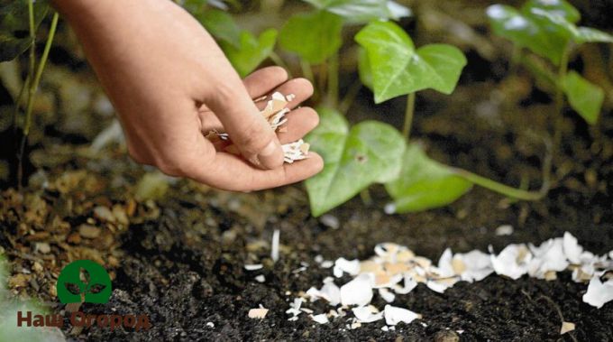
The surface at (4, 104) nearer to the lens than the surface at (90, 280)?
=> no
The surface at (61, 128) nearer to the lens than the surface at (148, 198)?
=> no
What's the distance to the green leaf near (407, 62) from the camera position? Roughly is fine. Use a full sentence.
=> In camera coordinates, the green leaf near (407, 62) has a depth of 68 centimetres.
